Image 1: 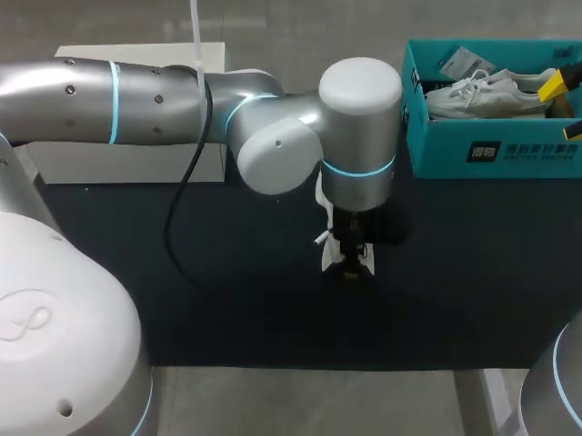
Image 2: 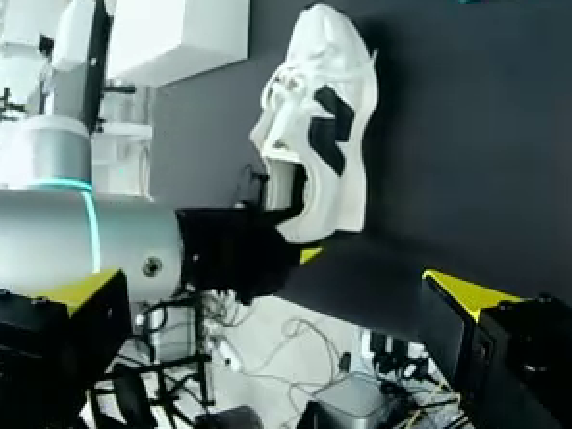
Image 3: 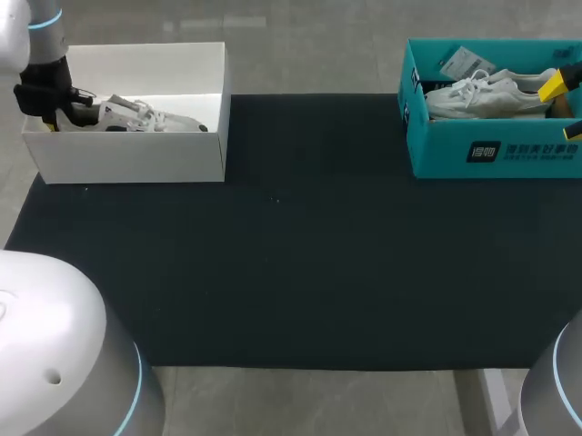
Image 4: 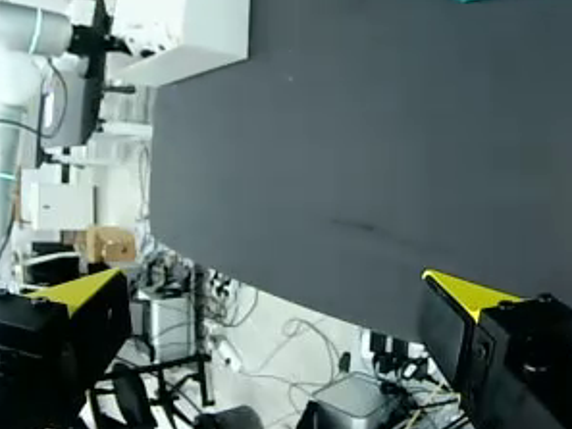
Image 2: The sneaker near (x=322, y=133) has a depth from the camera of 43.2 centimeters.
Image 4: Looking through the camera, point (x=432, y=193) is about 45.4 centimeters away.
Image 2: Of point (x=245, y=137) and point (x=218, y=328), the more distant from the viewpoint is point (x=218, y=328).
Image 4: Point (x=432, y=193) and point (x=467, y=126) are 8.8 centimeters apart.
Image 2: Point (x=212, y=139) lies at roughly 78.2 centimeters from the camera.
